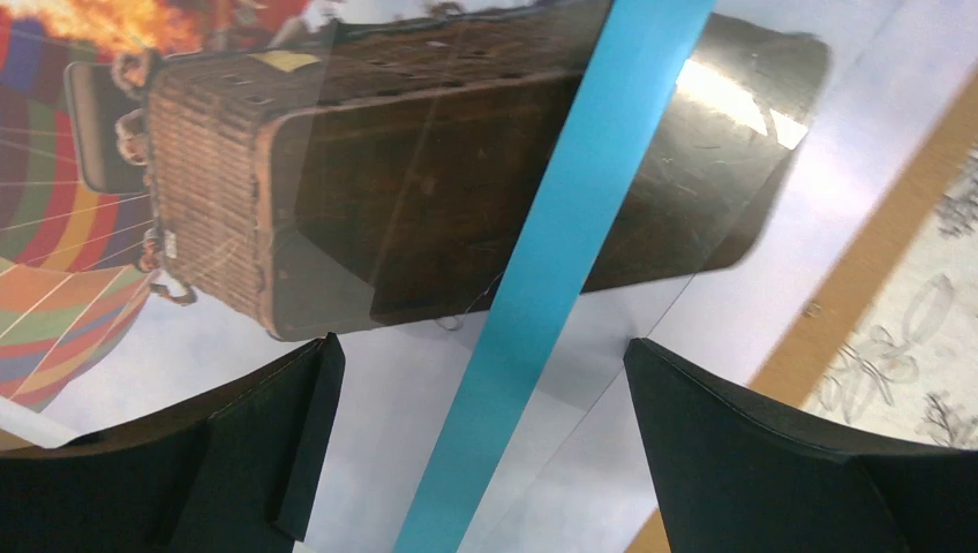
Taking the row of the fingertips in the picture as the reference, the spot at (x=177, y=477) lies below it.
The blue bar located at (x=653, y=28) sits 9.4 cm from the gripper's fingertips.
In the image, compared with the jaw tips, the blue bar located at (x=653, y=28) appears higher.
